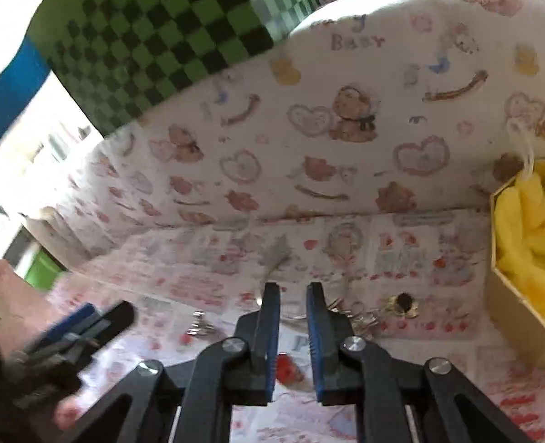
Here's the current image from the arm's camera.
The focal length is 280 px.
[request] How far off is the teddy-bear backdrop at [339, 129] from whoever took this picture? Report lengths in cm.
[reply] 15.6 cm
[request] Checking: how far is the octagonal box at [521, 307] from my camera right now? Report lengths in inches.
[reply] 3.1 in
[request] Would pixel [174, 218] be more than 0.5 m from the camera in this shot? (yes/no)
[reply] no
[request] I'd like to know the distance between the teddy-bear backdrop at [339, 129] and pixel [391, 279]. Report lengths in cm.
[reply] 9.8 cm
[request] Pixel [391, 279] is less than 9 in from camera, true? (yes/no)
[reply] yes
